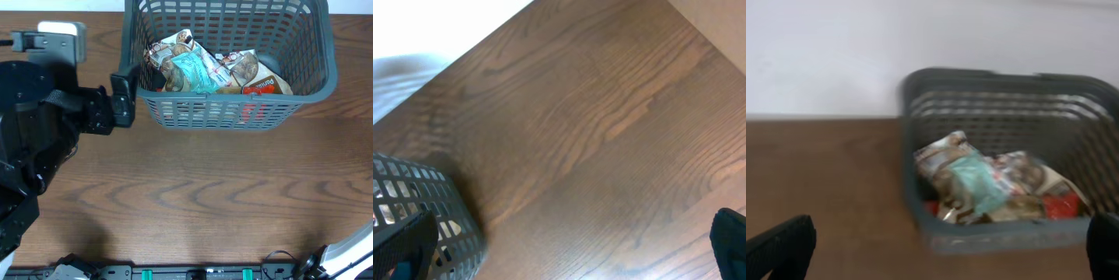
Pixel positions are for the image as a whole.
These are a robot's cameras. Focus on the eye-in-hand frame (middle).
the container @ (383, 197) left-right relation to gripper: left
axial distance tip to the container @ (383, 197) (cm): 17.0
